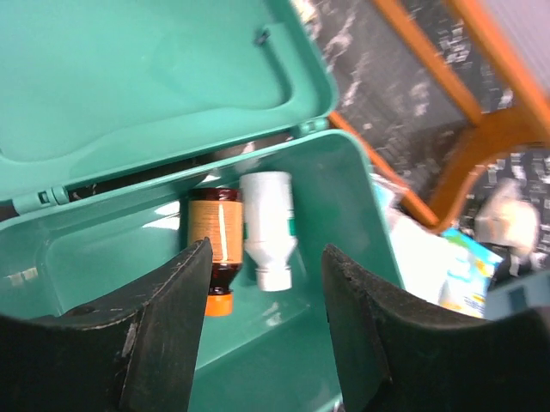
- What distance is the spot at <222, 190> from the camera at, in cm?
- about 26.1 centimetres
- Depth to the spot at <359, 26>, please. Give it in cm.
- about 39.2 centimetres
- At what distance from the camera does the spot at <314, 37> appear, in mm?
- about 363 millimetres
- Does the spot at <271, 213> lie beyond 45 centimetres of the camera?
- no
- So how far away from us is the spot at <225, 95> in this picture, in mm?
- about 223 millimetres
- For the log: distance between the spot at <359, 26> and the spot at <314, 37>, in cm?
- about 6.9 centimetres
